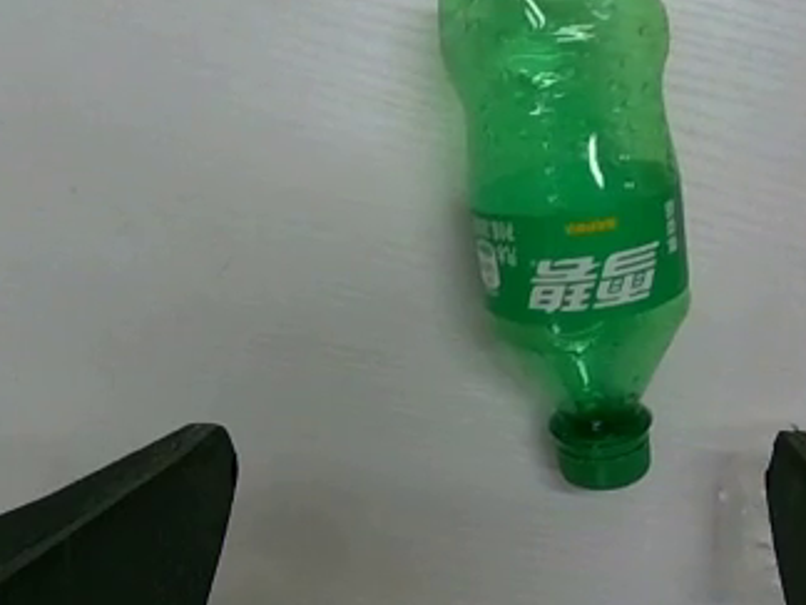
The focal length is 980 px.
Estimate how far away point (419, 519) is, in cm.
32.3
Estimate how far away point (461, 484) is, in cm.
32.2
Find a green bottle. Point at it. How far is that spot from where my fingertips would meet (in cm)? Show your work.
Where the fingertips would meet: pixel (495, 450), depth ≈ 14.9 cm
Green bottle: pixel (570, 245), depth ≈ 25.6 cm
Ahead = object depth - fingertip depth = 25.6 - 14.9 = 10.7 cm
Right of the fingertips ≈ 1.6 cm
Down from the fingertips ≈ -4.2 cm
Straight-line distance = sqrt(ahead^2 + right^2 + down^2) = sqrt(10.7^2 + 1.6^2 + (-4.2)^2) = 11.6 cm
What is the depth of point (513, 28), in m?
0.244
